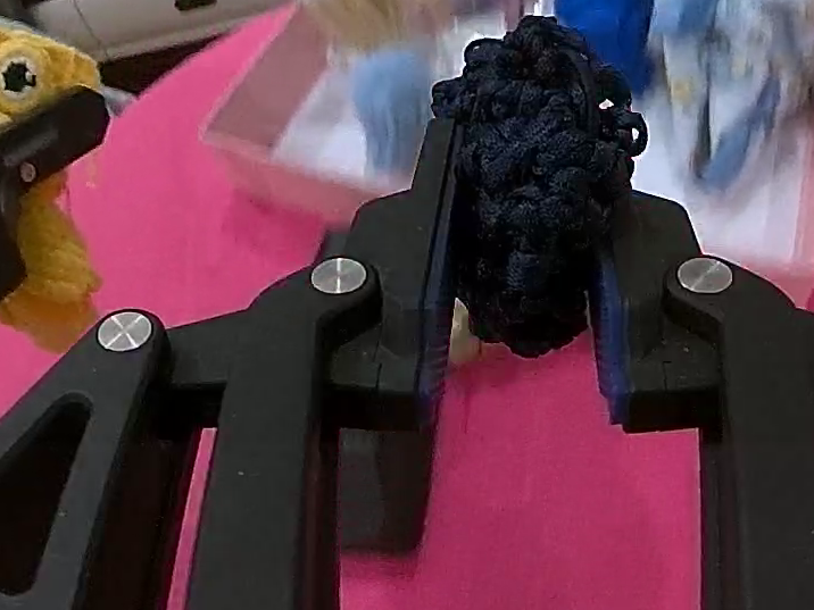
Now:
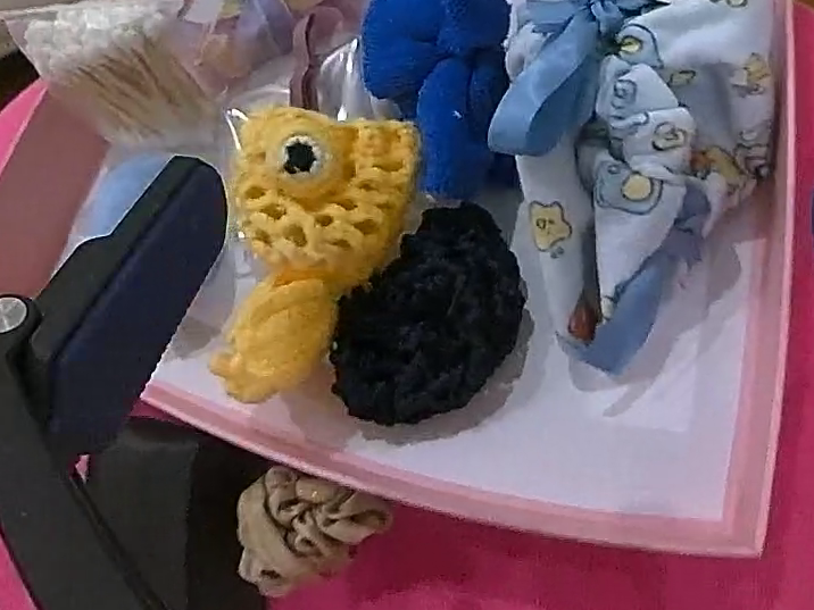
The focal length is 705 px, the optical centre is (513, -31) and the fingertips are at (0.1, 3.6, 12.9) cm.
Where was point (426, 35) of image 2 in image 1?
out of view
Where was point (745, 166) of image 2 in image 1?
[802, 75]
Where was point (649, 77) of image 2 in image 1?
[747, 5]
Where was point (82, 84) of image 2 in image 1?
[335, 6]
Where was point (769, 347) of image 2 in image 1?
out of view
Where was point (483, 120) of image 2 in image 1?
[638, 39]
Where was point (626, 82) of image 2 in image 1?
[733, 5]
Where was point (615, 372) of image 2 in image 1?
[719, 196]
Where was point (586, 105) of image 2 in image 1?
[707, 18]
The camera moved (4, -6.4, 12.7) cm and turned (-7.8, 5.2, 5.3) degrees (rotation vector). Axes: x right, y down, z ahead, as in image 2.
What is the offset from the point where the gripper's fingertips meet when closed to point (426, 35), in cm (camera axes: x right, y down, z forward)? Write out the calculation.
Match in image 1: out of view, so can't triangulate
Depth by eye ≈ 23.3 cm
Right of the camera = (x - centre x) × depth / focal length = (426 - 513) × 23.3 / 705 = -2.9 cm
Down from the camera = (y - centre y) × depth / focal length = (35 - (-31)) × 23.3 / 705 = 2.2 cm
From the fingertips = (right, down, depth) - fingertips = (-2.9, 2.2, 23.3) - (0.1, 3.6, 12.9) = (-3.0, -1.4, 10.4) cm
Would closing now pinch that exact spot? no
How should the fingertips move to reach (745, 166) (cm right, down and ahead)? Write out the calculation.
Match in image 1: (802, 75)
Lens distortion: large, but it mostly cancels out here
With the camera's turn undone = (802, 75) rotated by (7.8, -5.2, -5.3) degrees = (731, -47)
Shift in y = -47 - 166 = -213 px
Pixels from centre = -47 - (-31) = -16 px
Depth = (focal length × move down - pixels from centre × move ahead) / shift = (705 × (-6.4) - (-16) × 12.7) / (-213) = (-4512 - (-203.2)) / (-213) = -4308.8 / (-213) = 20.2 cm
Right of the camera ≈ 7.1 cm
Down from the camera ≈ 6.1 cm
From the fingertips = (right, down, depth) - fingertips = (7.1, 6.1, 20.2) - (0.1, 3.6, 12.9) = (7.0, 2.5, 7.3) cm
Would closing now pinch that exact spot? no
